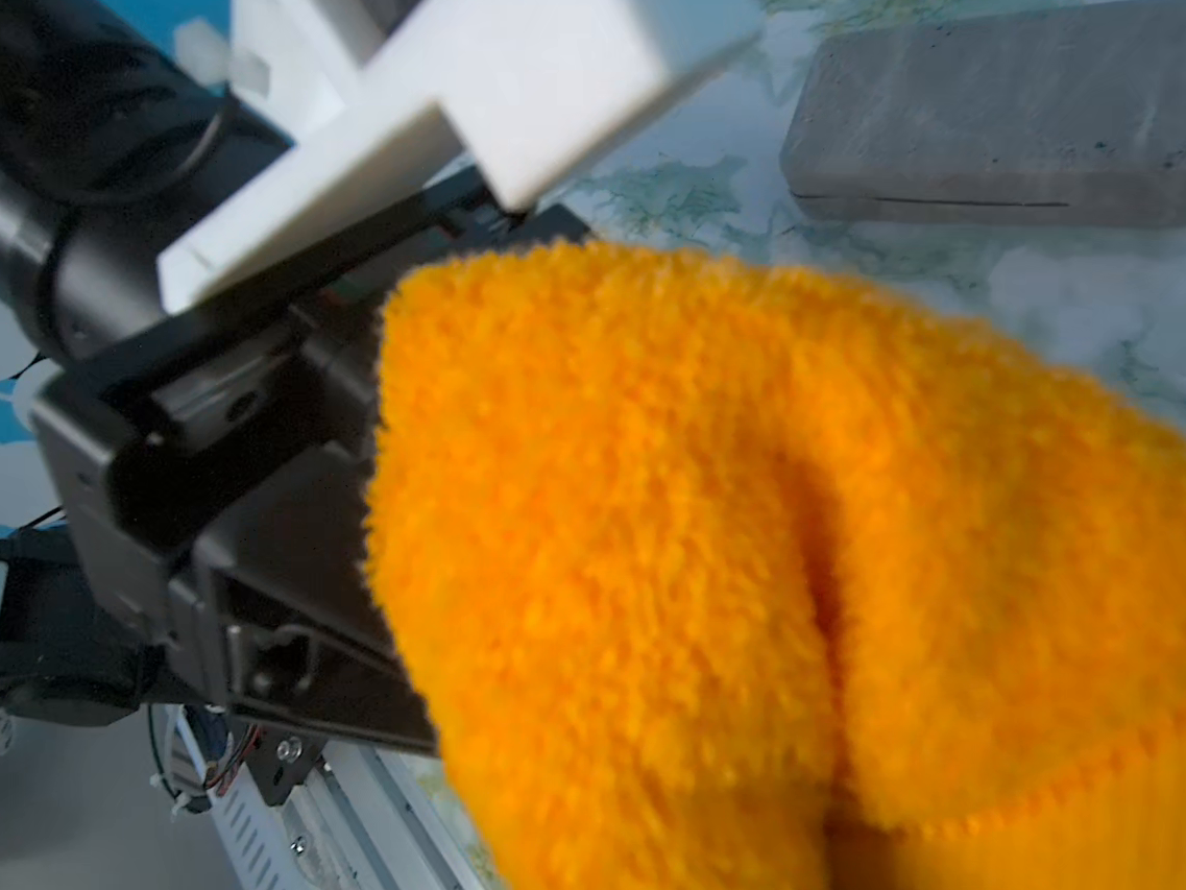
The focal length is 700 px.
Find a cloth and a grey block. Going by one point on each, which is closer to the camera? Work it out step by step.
Cloth: pixel (886, 673), depth: about 5.4 cm
Grey block: pixel (1045, 117), depth: about 25.8 cm
Depths: 5.4 < 25.8
Closer to the camera: cloth
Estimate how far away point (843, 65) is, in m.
0.315
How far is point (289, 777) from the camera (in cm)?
39.7
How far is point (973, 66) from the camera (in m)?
0.281
